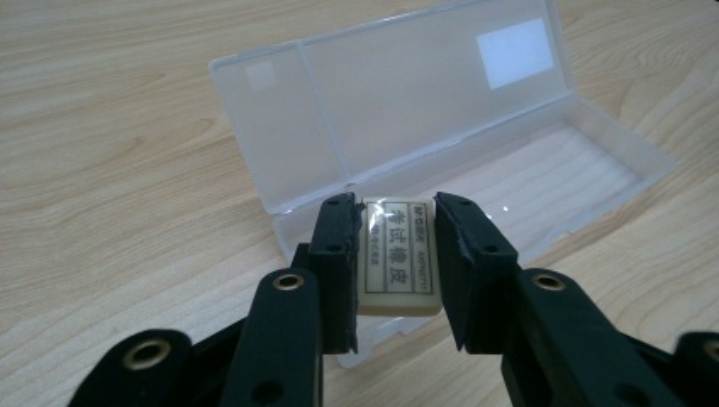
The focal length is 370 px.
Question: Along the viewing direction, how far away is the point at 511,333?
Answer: 74 mm.

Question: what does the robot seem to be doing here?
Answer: it looks like it's putting an eraser into an open plastic case, or has just taken it out.

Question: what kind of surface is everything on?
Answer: a light wood-grain surface

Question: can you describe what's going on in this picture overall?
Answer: a black two-fingered gripper is holding a small cream eraser with chinese writing on its label. behind it, an open, see-through plastic case sits empty on a light wood-grain surface.

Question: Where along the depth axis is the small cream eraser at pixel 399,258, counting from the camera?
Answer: 93 mm.

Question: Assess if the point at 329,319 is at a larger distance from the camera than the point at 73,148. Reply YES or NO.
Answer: NO.

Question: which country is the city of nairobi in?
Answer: nairobi is in kenya.

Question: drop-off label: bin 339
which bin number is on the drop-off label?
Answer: bin 339

